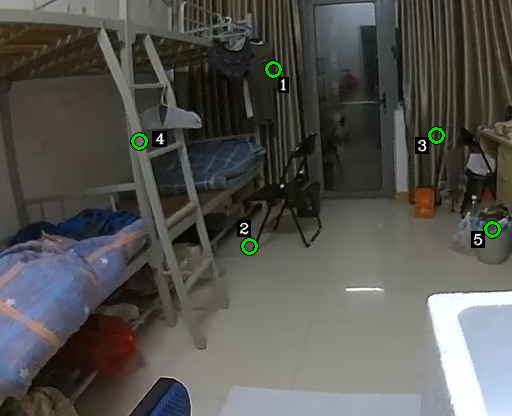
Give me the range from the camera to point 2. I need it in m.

2.99

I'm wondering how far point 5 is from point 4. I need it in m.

1.97

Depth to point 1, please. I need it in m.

3.48

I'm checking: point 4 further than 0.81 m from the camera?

Yes

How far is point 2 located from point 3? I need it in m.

1.88

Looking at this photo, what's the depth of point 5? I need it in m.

2.07

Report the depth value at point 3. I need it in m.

3.25

